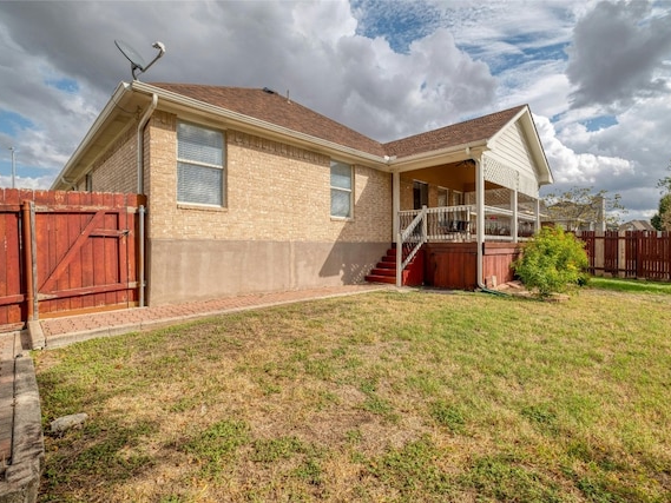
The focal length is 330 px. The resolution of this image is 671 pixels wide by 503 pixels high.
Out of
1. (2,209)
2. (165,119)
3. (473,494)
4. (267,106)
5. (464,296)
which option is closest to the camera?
(473,494)

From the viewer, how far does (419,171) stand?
13.1 metres

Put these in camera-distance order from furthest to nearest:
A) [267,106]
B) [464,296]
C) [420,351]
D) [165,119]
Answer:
[267,106] > [464,296] > [165,119] > [420,351]

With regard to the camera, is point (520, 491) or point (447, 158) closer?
point (520, 491)

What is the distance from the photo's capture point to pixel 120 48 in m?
7.16

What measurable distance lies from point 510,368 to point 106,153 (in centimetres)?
1140

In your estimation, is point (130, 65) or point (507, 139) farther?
point (507, 139)

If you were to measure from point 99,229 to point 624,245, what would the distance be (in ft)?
58.9

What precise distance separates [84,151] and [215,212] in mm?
5707

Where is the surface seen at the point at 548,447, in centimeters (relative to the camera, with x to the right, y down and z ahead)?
(163, 150, 251)

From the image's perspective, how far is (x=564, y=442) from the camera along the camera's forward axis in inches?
101

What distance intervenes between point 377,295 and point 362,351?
3.84 m

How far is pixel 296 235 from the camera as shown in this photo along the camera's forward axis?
30.3ft

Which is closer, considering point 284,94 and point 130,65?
point 130,65

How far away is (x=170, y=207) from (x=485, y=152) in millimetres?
8751

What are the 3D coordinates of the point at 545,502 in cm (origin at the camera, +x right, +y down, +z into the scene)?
(124, 149, 195)

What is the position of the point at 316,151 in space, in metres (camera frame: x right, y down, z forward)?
(-0.55, -2.93, 9.72)

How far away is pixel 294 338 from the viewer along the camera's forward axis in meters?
4.80

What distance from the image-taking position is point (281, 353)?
4266mm

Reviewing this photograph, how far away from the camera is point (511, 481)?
2.13 metres

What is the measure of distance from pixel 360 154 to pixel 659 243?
40.1 ft

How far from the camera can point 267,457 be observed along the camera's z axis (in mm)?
2352

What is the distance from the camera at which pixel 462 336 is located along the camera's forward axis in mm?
4957
